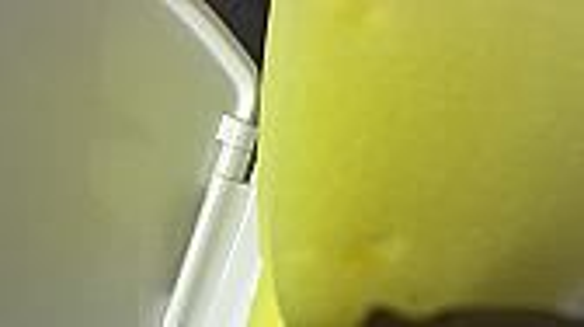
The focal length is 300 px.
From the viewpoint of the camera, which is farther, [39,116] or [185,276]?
[185,276]

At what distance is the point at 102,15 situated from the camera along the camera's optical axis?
184 millimetres

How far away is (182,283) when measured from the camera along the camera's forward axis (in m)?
0.23

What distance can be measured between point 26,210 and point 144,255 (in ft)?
0.26

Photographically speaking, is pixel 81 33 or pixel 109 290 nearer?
pixel 81 33

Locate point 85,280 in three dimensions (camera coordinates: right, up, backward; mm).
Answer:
(-142, -81, -216)

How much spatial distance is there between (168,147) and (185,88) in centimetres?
4.4

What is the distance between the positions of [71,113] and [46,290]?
12.3cm

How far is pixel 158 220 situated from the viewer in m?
0.23

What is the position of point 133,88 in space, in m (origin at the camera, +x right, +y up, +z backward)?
(-0.100, 0.052, -0.202)

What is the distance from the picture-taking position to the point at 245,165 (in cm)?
22.6

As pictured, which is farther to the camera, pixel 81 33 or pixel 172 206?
pixel 172 206

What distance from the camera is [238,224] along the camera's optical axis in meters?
0.23

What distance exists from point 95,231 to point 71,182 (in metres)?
0.04

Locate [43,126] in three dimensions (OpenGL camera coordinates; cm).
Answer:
(-14.7, 2.4, -18.4)

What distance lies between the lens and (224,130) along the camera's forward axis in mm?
229

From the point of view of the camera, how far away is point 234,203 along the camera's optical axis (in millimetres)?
227

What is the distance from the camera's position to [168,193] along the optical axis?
227mm

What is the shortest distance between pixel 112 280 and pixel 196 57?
6.86 inches

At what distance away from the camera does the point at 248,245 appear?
0.22 m

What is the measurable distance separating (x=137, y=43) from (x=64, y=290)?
17.7 centimetres
